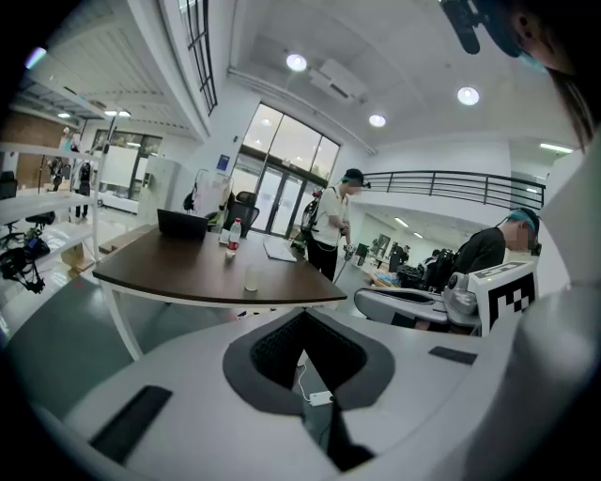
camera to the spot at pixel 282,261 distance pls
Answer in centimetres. 99.9 centimetres
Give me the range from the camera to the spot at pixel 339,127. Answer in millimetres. 4304 millimetres
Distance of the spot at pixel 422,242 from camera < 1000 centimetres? yes
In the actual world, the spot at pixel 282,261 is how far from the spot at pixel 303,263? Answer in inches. 7.5 inches
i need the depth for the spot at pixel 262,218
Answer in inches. 185.7 inches
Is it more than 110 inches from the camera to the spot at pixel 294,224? yes
